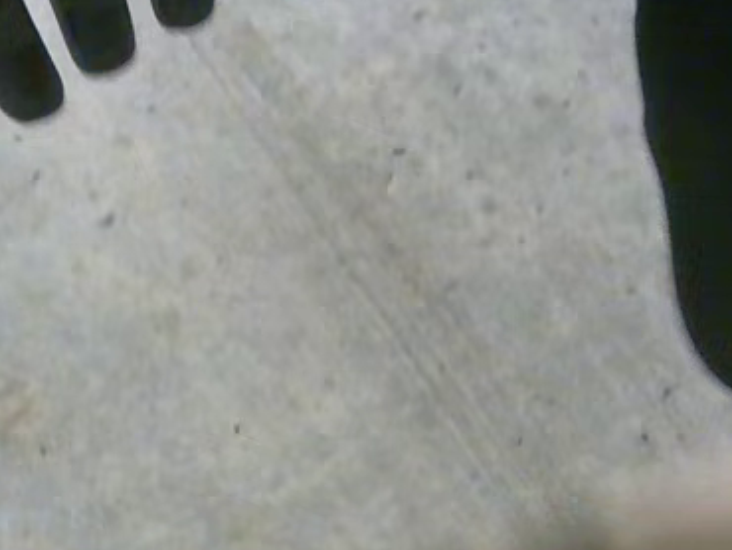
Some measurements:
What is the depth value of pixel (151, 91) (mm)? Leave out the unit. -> 566
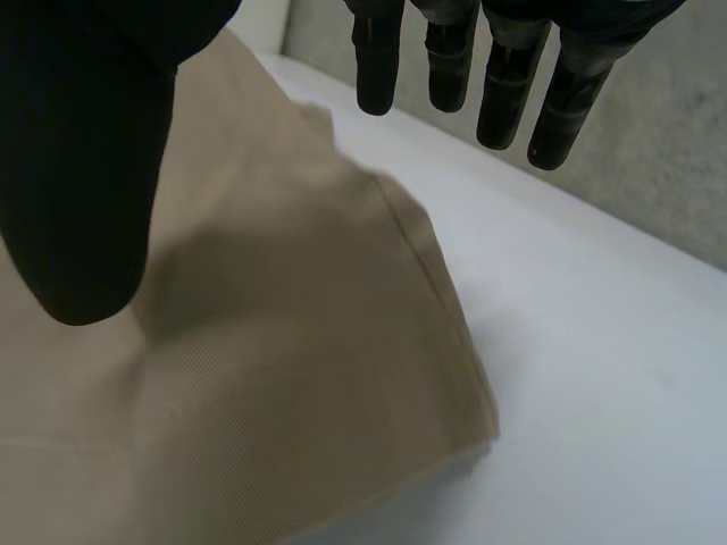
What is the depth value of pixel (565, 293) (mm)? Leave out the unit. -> 303
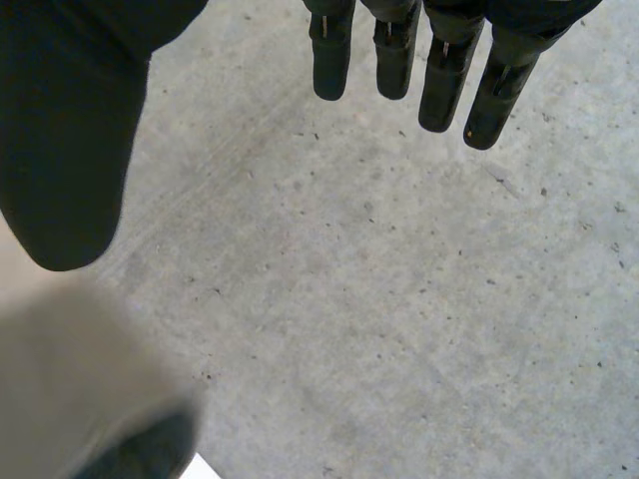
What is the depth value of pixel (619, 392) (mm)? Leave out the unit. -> 521
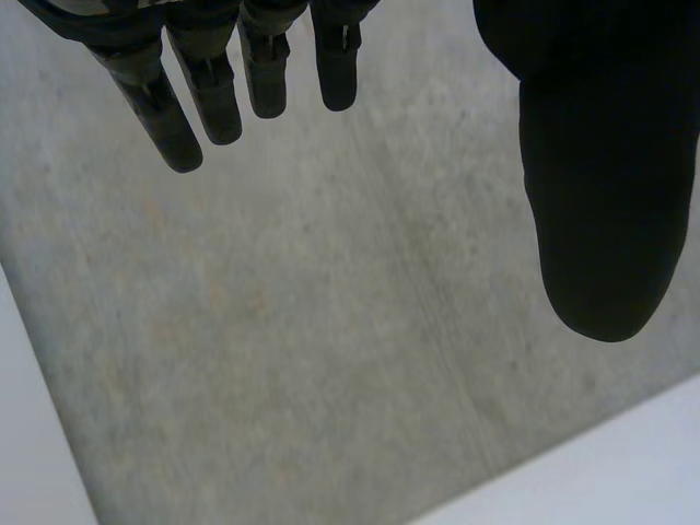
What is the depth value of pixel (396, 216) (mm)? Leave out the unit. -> 701
